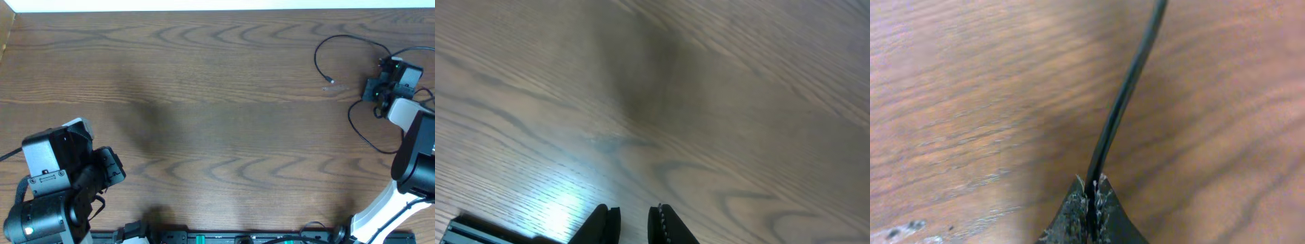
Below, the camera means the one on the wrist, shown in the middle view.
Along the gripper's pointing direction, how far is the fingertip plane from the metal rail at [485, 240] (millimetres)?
153 millimetres
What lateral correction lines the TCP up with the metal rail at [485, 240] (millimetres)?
200 millimetres left
